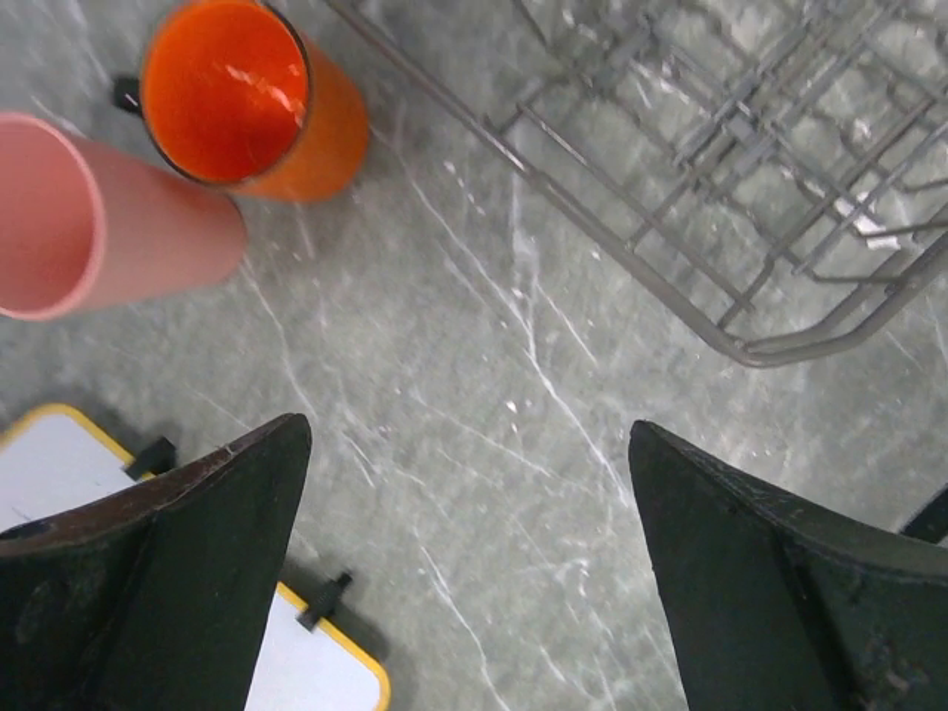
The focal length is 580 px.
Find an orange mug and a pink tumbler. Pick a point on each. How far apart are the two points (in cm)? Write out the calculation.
Orange mug: at (245, 107), depth ≈ 33.2 cm
Pink tumbler: at (104, 228), depth ≈ 24.1 cm
Difference in the image plane ≈ 9.3 cm
Depth difference = 33.2 − 24.1 = 9.1 cm
Straight-line distance = √(difference in the image plane² + depth difference²) = √(9.3² + 9.1²) = 13.0 cm
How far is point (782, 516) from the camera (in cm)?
8.6
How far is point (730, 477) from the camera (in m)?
0.105
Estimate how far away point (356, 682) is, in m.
0.358
